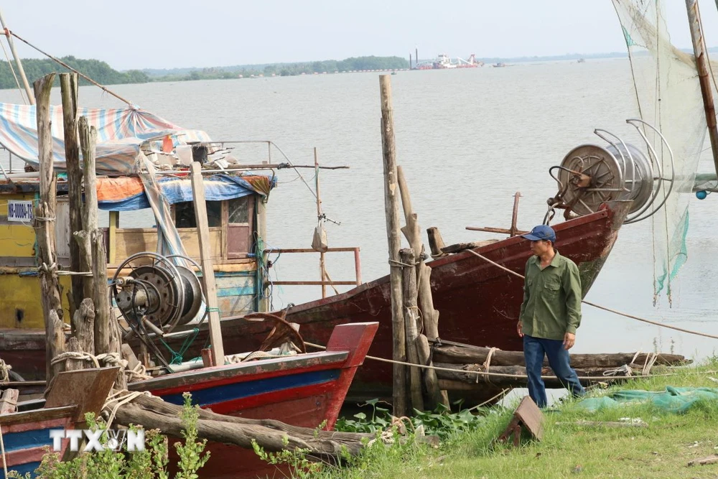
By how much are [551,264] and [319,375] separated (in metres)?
2.35

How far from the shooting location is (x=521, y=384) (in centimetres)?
1823

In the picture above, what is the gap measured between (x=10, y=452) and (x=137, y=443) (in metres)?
1.19

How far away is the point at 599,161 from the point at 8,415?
8.55 metres

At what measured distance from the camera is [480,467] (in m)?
12.1

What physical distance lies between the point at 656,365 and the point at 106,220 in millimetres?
8127

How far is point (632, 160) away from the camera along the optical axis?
64.3 ft

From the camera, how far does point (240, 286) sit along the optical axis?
966 inches

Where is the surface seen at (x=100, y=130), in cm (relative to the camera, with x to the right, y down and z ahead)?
(-407, -172, 2922)

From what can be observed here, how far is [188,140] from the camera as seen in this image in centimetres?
2650

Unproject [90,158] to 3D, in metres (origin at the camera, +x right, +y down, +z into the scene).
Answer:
(-2.17, -0.66, 15.01)

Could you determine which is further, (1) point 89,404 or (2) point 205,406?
(2) point 205,406

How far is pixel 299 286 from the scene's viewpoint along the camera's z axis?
4078cm

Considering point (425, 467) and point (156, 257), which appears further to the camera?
point (156, 257)

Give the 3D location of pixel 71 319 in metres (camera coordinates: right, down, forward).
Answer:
(-2.30, 0.64, 14.82)

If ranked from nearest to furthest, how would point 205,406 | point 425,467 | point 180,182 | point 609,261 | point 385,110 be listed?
point 425,467 → point 205,406 → point 385,110 → point 180,182 → point 609,261

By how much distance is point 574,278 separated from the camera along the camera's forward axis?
15297 millimetres

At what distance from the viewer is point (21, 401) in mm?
18750

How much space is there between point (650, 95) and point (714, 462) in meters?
6.38

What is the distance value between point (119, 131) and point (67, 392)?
16349 millimetres

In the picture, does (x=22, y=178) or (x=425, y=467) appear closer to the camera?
(x=425, y=467)

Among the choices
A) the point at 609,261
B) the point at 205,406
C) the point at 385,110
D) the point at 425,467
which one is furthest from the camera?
the point at 609,261

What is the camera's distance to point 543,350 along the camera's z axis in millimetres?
15812
